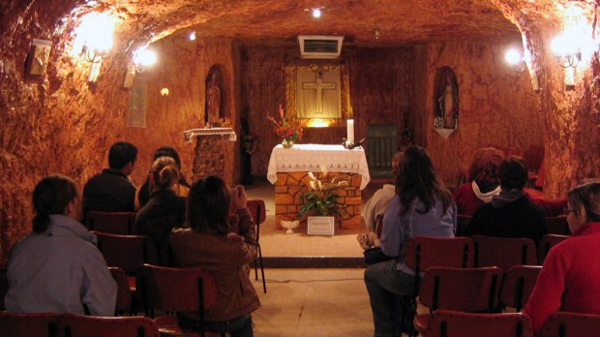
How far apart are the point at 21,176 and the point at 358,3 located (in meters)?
5.26

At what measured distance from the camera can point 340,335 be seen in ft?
15.0

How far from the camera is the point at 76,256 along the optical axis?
2754mm

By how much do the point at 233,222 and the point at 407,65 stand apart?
30.2 ft

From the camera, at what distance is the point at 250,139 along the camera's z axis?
12344mm

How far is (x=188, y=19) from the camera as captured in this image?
8.05 meters

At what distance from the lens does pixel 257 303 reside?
11.2ft

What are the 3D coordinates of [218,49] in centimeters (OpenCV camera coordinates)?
(-140, -203, 1130)

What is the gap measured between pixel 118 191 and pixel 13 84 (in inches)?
41.6

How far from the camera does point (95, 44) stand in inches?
247

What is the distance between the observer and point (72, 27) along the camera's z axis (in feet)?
18.6

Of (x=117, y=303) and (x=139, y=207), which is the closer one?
(x=117, y=303)

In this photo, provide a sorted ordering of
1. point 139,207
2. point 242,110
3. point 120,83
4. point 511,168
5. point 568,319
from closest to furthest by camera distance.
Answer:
point 568,319 → point 511,168 → point 139,207 → point 120,83 → point 242,110

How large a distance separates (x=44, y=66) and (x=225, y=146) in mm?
6140

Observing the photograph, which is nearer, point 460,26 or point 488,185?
point 488,185

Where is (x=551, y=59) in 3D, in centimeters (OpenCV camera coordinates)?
(262, -114, 689)

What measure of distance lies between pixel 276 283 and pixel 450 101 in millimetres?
6951

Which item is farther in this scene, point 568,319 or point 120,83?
point 120,83

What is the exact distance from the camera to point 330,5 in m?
8.71

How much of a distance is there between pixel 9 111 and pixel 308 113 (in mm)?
8594

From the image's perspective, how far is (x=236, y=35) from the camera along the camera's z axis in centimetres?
1109

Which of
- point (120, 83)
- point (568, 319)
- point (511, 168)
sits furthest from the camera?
point (120, 83)

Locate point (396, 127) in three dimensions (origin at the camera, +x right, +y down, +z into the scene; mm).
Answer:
(1730, -739, 11844)
